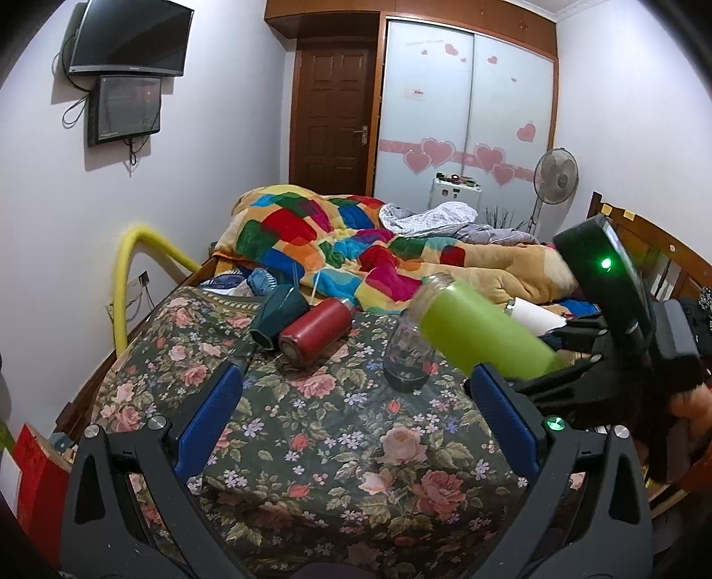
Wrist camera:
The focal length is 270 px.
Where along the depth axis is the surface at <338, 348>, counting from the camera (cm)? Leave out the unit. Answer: 40.9
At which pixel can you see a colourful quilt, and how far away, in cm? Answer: <357, 239>, 95.1 centimetres
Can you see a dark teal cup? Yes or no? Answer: yes
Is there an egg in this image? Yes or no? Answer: no
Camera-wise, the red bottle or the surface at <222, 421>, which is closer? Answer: surface at <222, 421>
